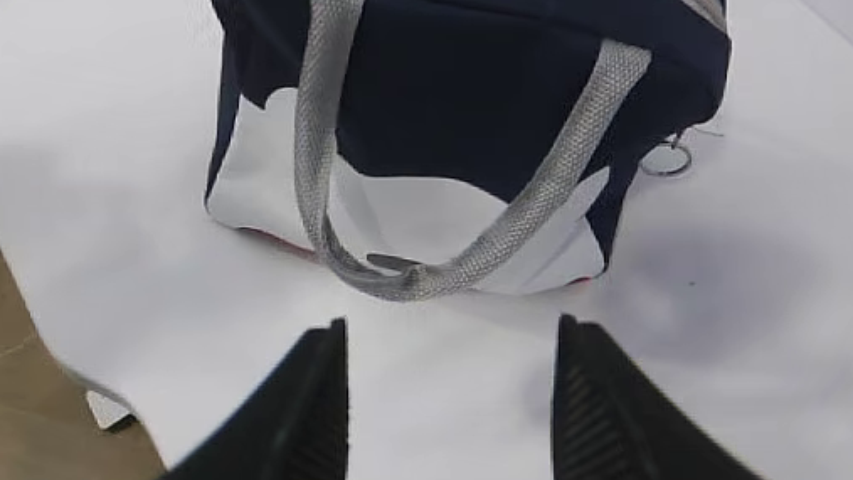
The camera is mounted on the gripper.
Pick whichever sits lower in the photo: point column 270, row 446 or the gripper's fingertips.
point column 270, row 446

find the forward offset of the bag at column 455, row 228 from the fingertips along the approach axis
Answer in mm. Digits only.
251

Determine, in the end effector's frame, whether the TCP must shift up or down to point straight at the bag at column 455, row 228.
down

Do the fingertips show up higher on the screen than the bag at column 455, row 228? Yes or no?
no

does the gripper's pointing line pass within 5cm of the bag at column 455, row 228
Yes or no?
no

